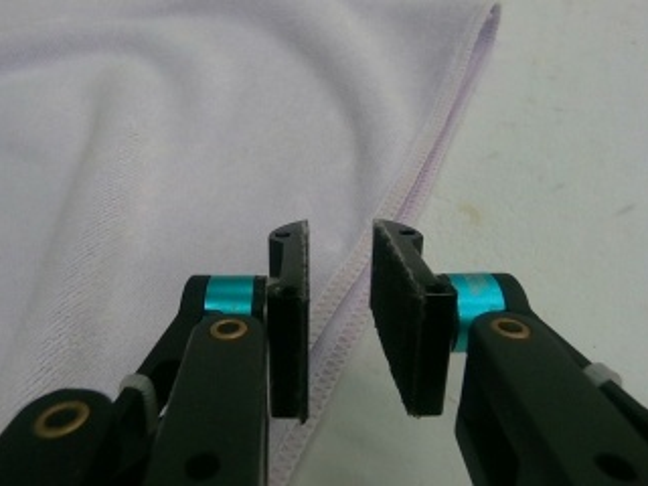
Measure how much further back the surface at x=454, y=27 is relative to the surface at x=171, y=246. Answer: 8.3 cm
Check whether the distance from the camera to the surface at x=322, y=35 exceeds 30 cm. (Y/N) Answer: N
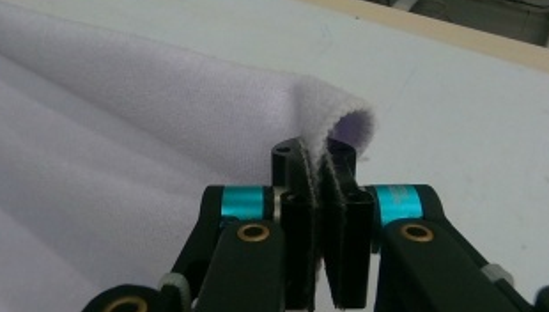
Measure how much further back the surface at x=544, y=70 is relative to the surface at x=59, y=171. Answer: 11.3 cm
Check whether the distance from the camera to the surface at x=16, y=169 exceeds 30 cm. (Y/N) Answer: N
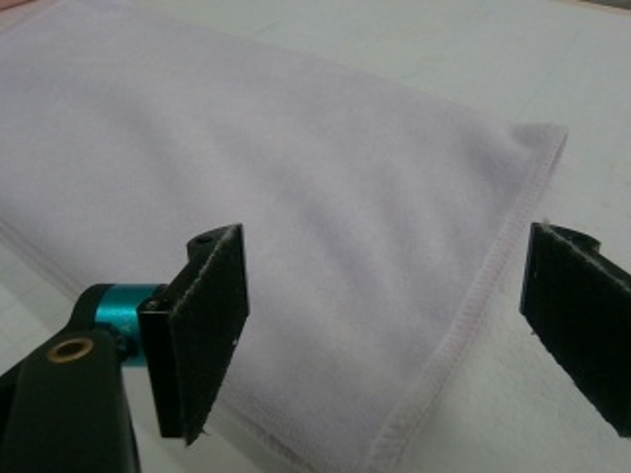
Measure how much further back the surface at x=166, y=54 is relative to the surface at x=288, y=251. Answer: 13.4 cm
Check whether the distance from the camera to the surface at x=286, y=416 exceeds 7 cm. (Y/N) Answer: Y
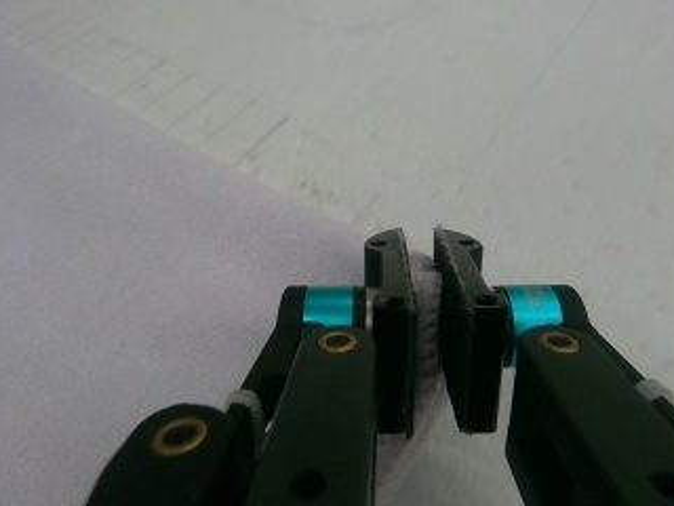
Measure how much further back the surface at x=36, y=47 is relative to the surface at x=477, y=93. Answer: 6.1 cm
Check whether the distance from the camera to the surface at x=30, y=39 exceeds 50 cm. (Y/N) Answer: N
